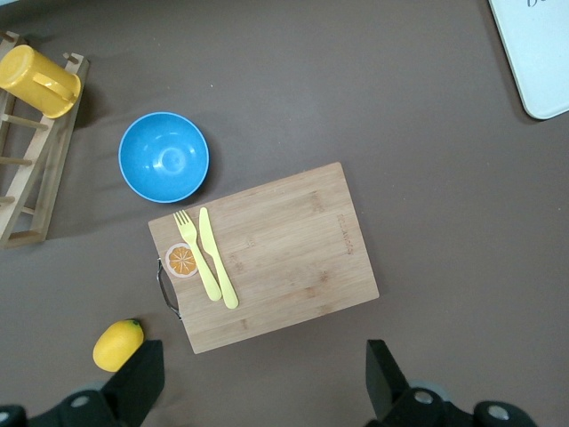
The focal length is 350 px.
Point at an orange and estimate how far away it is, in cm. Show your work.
Location: (180, 262)
Edges: (173, 244), (186, 277)
Size in the image = sqrt((186 - 173)^2 + (277 - 244)^2) = 35 px
Physical size ≈ 5.6 cm
Distance = focal length * physical size / size in the image = 350 * 5.6 / 35 = 56.0 cm
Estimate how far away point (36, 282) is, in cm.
57.2
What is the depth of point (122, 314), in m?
0.580
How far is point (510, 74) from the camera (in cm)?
56.3
